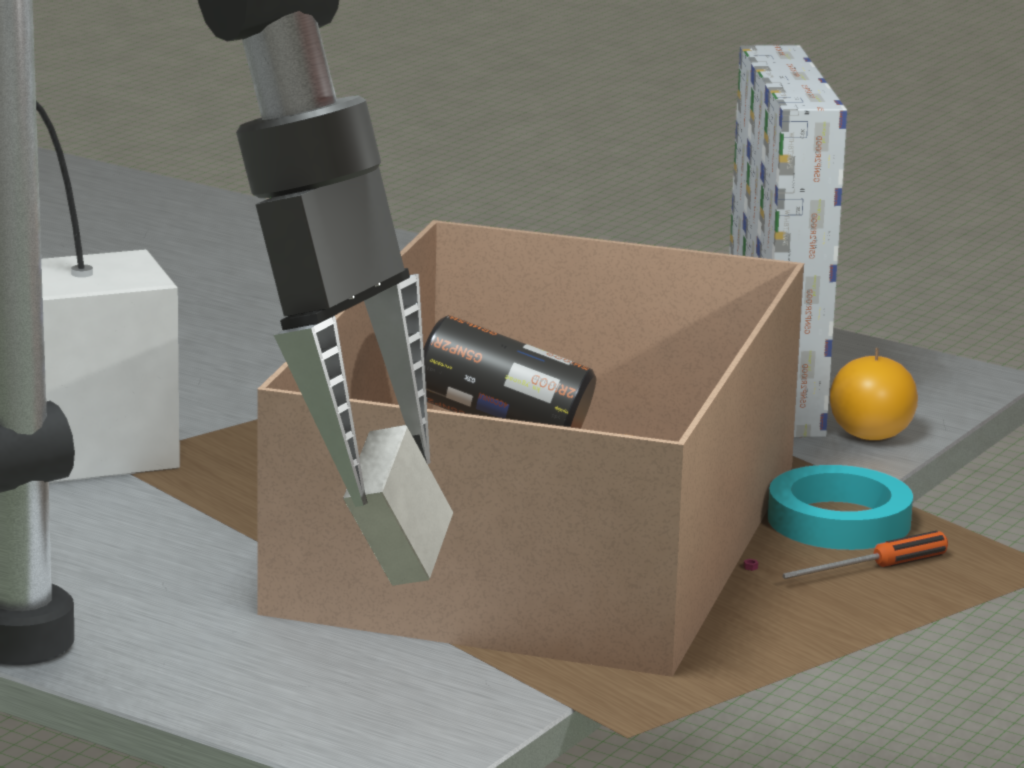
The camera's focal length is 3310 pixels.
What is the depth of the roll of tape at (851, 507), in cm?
247.1
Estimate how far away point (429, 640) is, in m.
2.293
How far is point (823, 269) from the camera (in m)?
2.620
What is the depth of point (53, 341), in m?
2.498
